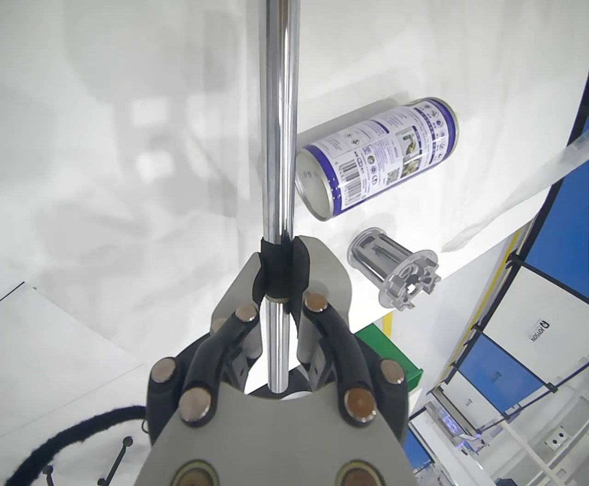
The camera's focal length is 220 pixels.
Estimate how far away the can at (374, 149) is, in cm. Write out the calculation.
Real span ≈ 4.4 cm
Endpoints: (361, 121), (392, 188)
Apparent span = √((392 − 361)² + (188 − 121)²) = 74 px
Distance = focal length × real span ÷ apparent span = 220 × 4.4 ÷ 74 = 13.1 cm
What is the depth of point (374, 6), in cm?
11.5
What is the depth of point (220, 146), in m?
0.125
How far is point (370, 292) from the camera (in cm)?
26.7
